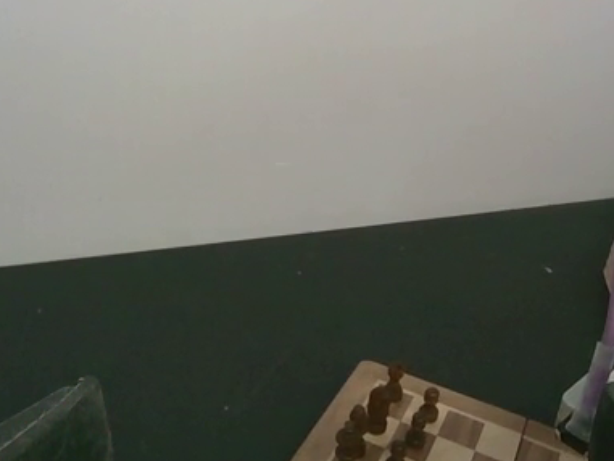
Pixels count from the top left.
* **camera proximity the spot at (74, 427) vs the spot at (186, 437):** the spot at (74, 427)
* **more remote of the spot at (363, 76) and the spot at (66, 402):** the spot at (363, 76)
* **depth to the spot at (47, 290):** 654 mm
* **point-to-point distance the spot at (47, 290)–the spot at (435, 253):** 429 mm
* **the spot at (194, 189) distance from lens:** 748 mm
* **the spot at (186, 437) to the spot at (363, 76) dist:** 448 mm
* **camera range to the spot at (435, 253):** 756 mm
